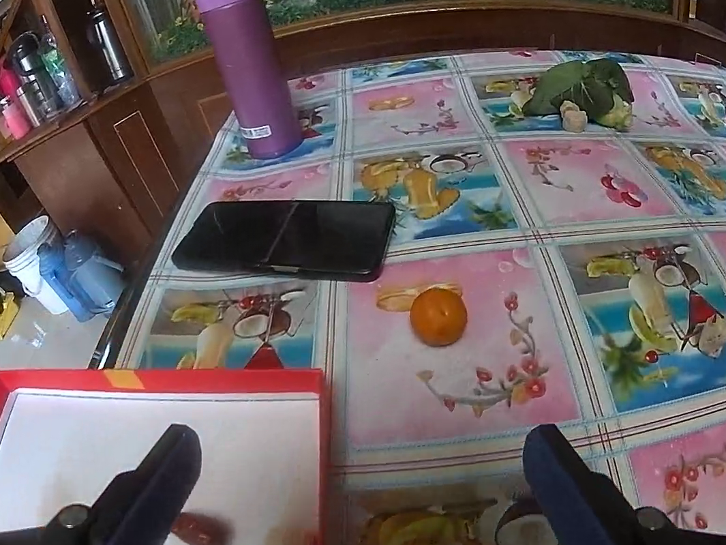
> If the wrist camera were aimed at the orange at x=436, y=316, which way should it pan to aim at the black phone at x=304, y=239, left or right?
Left.
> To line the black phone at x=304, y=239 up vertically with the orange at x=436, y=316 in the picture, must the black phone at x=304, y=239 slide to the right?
Yes.
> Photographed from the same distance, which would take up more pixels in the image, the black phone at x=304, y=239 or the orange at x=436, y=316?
The black phone.
